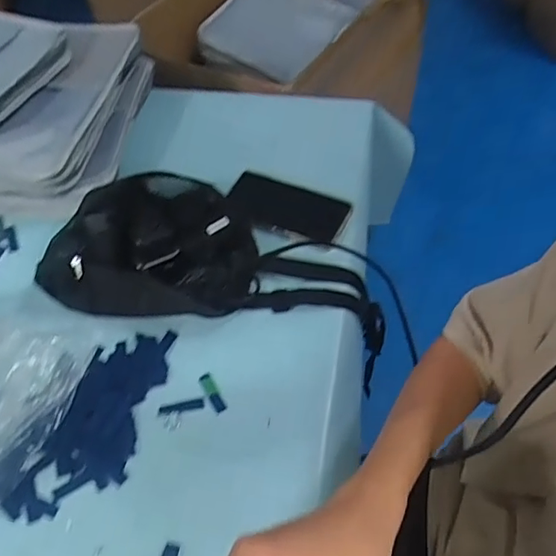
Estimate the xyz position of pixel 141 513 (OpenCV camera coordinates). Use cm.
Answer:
(-12.7, 21.9, 49.8)

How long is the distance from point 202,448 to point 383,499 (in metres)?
0.230

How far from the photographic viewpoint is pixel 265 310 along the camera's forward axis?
2.017 feet

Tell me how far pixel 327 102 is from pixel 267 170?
0.671ft

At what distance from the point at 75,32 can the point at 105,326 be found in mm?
474

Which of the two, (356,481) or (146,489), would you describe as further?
(146,489)

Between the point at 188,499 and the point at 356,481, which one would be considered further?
the point at 188,499

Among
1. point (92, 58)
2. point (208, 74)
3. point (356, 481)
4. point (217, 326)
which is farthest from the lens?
point (208, 74)

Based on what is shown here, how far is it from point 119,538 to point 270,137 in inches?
24.91

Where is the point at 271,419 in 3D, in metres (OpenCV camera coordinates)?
(-0.007, 0.145, 0.548)

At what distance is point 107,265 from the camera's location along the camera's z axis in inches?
23.46

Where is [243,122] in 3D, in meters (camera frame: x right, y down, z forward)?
(-0.055, -0.253, 0.871)

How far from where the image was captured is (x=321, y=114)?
84.2 centimetres

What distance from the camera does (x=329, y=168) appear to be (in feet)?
3.143

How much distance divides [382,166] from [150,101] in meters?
0.428

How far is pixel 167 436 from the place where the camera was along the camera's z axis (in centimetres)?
54.2

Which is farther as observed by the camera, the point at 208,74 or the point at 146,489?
the point at 208,74

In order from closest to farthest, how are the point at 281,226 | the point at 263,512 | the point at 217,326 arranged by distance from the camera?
the point at 263,512 → the point at 217,326 → the point at 281,226

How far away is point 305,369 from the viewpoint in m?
0.586

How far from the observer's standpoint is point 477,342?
0.477 meters

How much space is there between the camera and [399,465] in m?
0.378

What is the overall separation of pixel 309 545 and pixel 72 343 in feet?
1.285

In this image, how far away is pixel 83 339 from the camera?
2.009 feet
